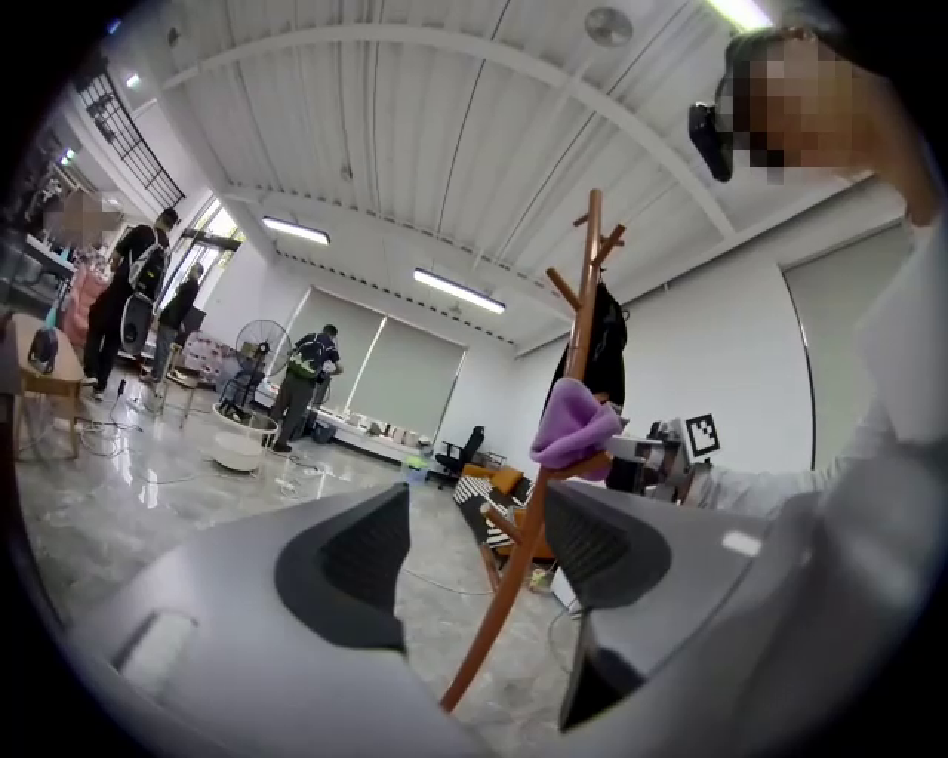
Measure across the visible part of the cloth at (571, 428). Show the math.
True span ≈ 11.5 cm
Endpoints: (542, 465), (595, 398)
Apparent span = √((595 - 542)² + (465 - 398)²) = 85 px
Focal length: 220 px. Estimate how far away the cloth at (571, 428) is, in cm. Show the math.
Distance from the camera = focal length · true span / apparent span = 220 · 11.5 / 85 = 29.8 cm
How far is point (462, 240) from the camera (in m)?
2.219
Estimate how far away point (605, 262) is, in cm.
188.3
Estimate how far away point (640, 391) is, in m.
1.658
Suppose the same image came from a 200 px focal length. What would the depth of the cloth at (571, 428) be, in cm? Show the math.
Distance from the camera = focal length · true span / apparent span = 200 · 11.5 / 85 = 27.1 cm
